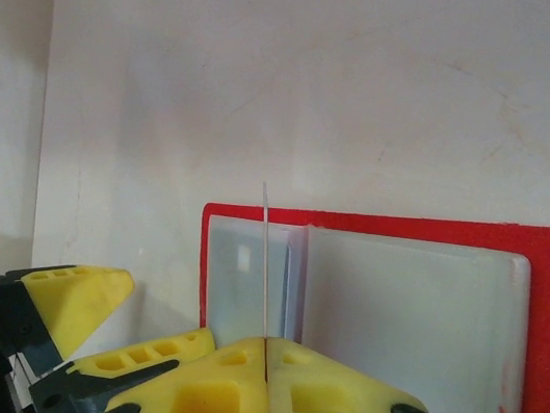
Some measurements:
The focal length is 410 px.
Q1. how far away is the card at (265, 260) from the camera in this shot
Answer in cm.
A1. 15.9 cm

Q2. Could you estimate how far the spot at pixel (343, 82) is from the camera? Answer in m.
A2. 0.153 m

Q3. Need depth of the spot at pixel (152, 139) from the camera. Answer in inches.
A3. 10.9 in

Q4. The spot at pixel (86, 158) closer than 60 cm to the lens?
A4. Yep

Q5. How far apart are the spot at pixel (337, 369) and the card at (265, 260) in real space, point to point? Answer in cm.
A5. 8.5 cm

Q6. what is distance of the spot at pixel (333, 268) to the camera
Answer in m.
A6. 0.145 m

